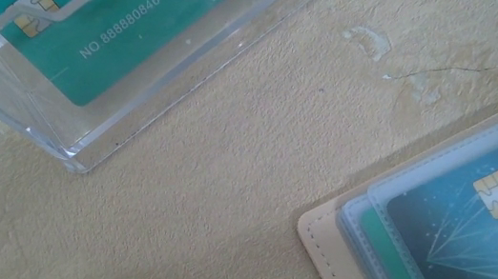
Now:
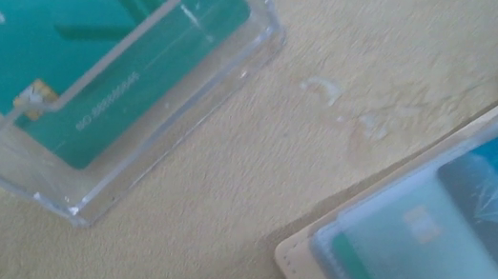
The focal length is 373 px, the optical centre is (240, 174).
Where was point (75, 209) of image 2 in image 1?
[72, 152]
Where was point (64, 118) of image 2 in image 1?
[67, 39]
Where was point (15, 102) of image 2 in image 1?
[8, 9]
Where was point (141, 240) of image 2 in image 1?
[146, 194]
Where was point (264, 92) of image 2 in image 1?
[301, 38]
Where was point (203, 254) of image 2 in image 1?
[216, 216]
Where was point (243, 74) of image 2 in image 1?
[279, 15]
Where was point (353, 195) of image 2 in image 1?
[393, 165]
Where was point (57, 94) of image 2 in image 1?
[59, 6]
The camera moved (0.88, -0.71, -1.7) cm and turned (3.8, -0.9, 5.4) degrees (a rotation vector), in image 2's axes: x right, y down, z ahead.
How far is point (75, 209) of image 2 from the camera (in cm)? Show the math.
Same point in image 1: (72, 152)
Lens distortion: small
With the camera's turn undone = (72, 152) rotated by (-3.8, 0.9, -5.4) degrees = (79, 192)
Parallax in y = 192 - 209 = -17 px
Pixels from centre = 192 - 174 = 18 px
Depth = (focal length × move down - pixels from centre × move ahead) / parallax = (373 × (-0.71) - 18 × (-1.7)) / (-17) = (-264.83 - (-30.6)) / (-17) = -234.23 / (-17) = 13.8 cm
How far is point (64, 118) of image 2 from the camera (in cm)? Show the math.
Same point in image 1: (67, 39)
Lens distortion: small
With the camera's turn undone = (67, 39) rotated by (-3.8, 0.9, -5.4) degrees = (67, 83)
Parallax in y = 83 - 118 = -35 px
Pixels from centre = 83 - 174 = -91 px
Depth = (focal length × move down - pixels from centre × move ahead) / parallax = (373 × (-0.71) - (-91) × (-1.7)) / (-35) = (-264.83 - 154.7) / (-35) = -419.53 / (-35) = 12.0 cm
